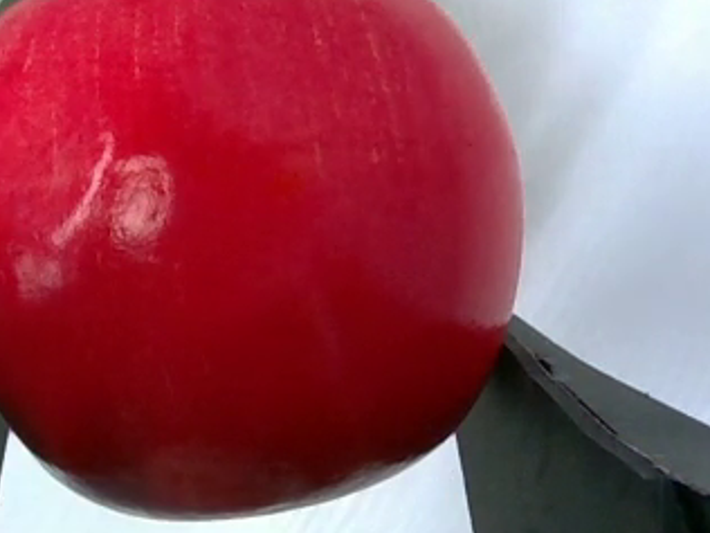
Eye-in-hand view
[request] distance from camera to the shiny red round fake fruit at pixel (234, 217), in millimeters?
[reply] Estimated at 91 mm.
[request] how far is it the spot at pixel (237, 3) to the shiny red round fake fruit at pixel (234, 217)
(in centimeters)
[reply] They're about 2.5 cm apart.
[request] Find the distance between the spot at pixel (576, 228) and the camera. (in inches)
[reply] Roughly 11.4 in.
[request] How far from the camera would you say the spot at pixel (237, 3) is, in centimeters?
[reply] Roughly 9.6 cm.
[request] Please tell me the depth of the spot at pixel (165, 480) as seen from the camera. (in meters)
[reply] That's 0.102 m.
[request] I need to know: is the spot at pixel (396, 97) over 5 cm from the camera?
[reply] yes
